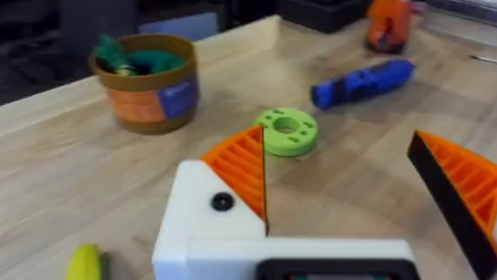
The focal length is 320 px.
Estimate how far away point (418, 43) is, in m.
0.719
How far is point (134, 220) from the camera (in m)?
0.342
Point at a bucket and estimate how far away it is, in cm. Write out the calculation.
Position in the image: (153, 99)
Edge pixels: (111, 103), (195, 59)
Apparent size = sqrt((195 - 111)^2 + (103 - 59)^2) = 95 px
Real size: about 12.6 cm
Depth = focal length * real size / apparent size = 320 * 12.6 / 95 = 42.4 cm
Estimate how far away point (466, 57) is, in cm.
66.5
